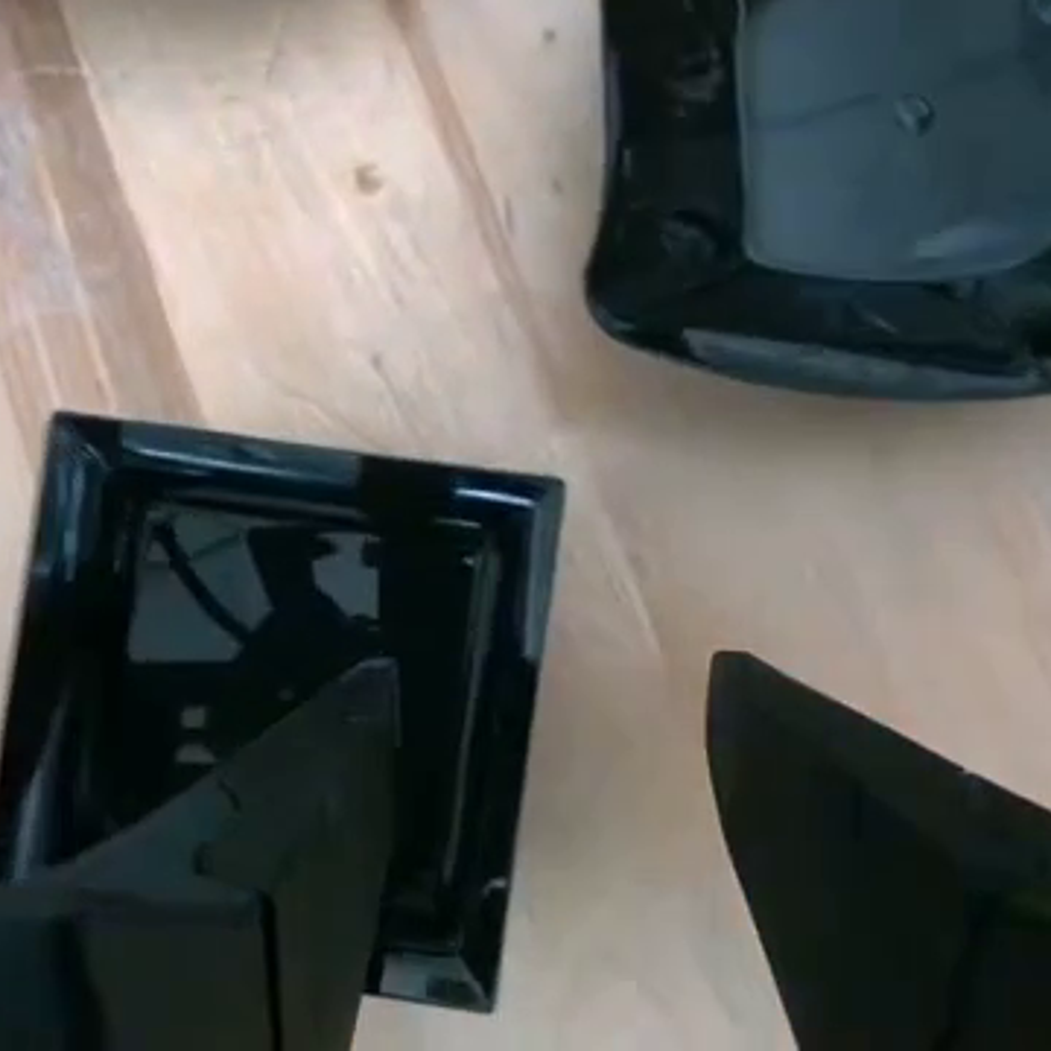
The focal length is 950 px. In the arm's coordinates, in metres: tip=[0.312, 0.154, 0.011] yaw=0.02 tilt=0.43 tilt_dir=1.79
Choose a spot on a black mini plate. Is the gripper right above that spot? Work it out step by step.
Black mini plate: pixel (252, 564)
Where the gripper would land: (545, 690)
Error right in the image ~ -0.038 m
Error up in the image ~ 0.014 m
Image right, in the arm's axes = (cos(yaw), sin(yaw)) = (cos(0.02), sin(0.02)) = (1.000, 0.020)
Image up, in the arm's axes = (-sin(yaw), cos(yaw)) = (-0.020, 1.000)
Move = error right * image right + error up * image up = -0.038 * (1.000, 0.020) + 0.014 * (-0.020, 1.000) = (-0.038, 0.013) m
Goal = tip + move = (0.312, 0.154) + (-0.038, 0.013) = (0.274, 0.167) m
Length of the move = sqrt((-0.038)**2 + 0.013**2) = 0.040 m
Lined up (within 0.02 m)? 0.040 >= 0.02, so no
